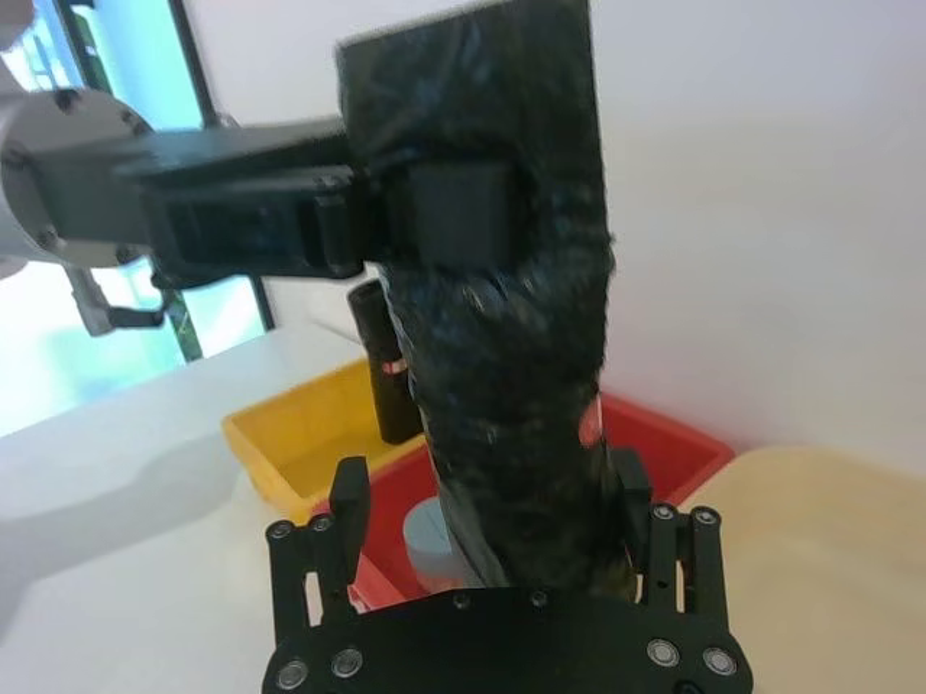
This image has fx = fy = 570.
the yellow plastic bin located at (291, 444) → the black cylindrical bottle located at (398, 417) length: 4.4 inches
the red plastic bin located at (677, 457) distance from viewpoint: 16.4 inches
